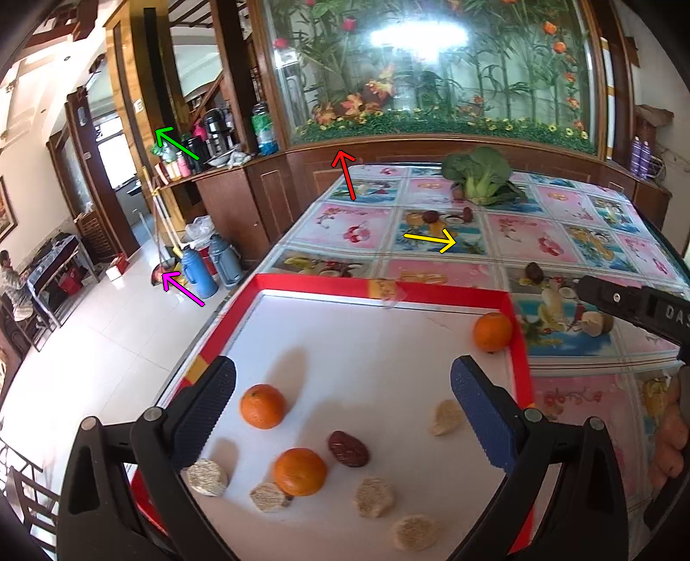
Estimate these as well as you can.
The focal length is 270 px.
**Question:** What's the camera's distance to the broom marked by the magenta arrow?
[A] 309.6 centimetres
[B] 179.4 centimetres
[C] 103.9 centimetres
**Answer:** [B] 179.4 centimetres

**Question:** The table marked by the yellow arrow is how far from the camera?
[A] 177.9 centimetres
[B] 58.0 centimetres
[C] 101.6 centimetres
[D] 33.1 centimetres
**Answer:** [D] 33.1 centimetres

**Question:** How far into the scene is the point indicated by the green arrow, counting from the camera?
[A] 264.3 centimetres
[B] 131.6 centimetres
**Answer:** [B] 131.6 centimetres

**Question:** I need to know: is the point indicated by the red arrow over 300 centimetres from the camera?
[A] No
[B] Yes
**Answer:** [A] No

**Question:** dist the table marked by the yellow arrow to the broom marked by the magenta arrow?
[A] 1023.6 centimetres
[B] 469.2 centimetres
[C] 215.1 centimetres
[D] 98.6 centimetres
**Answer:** [C] 215.1 centimetres

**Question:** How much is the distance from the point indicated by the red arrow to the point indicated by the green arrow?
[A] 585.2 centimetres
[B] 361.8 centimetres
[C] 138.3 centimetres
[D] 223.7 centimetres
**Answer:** [C] 138.3 centimetres

